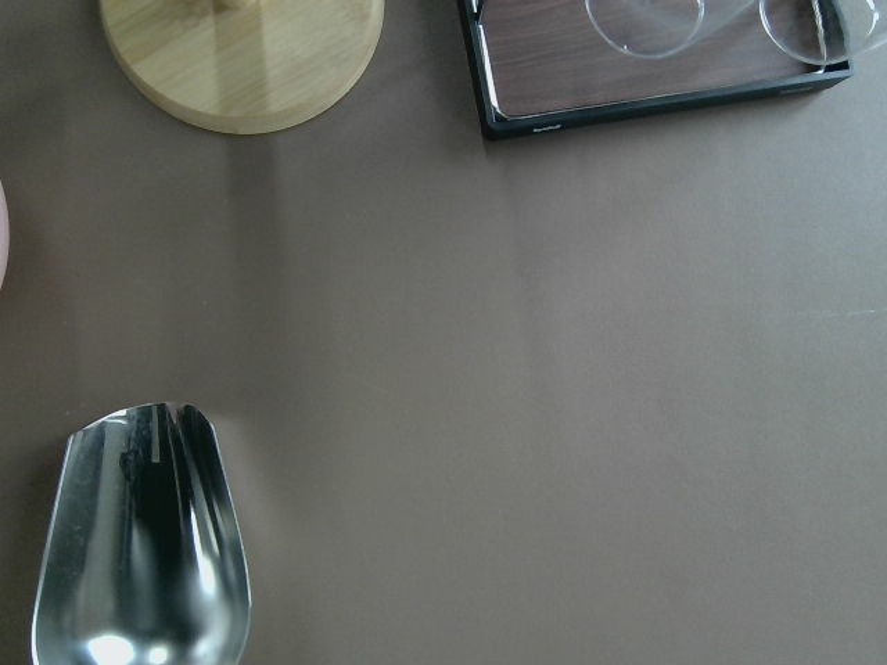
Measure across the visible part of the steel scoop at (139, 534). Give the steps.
True size ~ 8.6 cm
Opposite edges: (49, 534), (239, 534)
Apparent size = 239 - 49 = 190 px
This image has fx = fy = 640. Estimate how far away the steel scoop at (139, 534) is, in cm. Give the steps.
Depth = focal length * true size / apparent size = 640 * 8.6 / 190 = 29.0 cm
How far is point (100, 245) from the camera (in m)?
0.335
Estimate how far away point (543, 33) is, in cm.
35.5
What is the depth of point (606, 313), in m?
0.352
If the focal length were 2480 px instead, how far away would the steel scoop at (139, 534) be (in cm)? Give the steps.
Depth = focal length * true size / apparent size = 2480 * 8.6 / 190 = 112.3 cm
